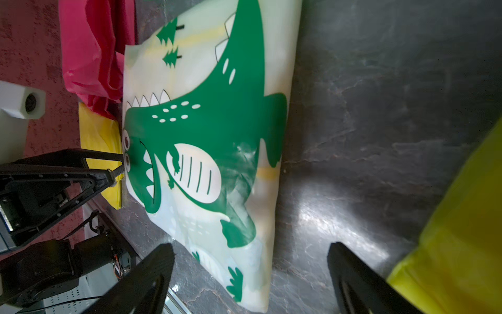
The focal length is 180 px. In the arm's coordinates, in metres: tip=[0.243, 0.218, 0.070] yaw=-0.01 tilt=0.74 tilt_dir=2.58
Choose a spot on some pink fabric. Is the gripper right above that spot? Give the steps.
Pink fabric: pixel (96, 23)
Where the gripper would land: (276, 231)
Error right in the picture: about -0.272 m
Error up in the picture: about 0.203 m
Picture right, in the arm's axes = (cos(yaw), sin(yaw)) = (cos(-0.01), sin(-0.01)) = (1.000, -0.010)
Picture up, in the arm's axes = (-sin(yaw), cos(yaw)) = (0.010, 1.000)
Move = error right * picture right + error up * picture up = -0.272 * (1.000, -0.010) + 0.203 * (0.010, 1.000) = (-0.270, 0.206) m
Goal = tip + move = (0.243, 0.218) + (-0.270, 0.206) = (-0.027, 0.424) m
Distance to move = sqrt((-0.270)^2 + 0.206^2) = 0.340 m
Lined up (within 0.02 m)? 0.340 >= 0.02, so no
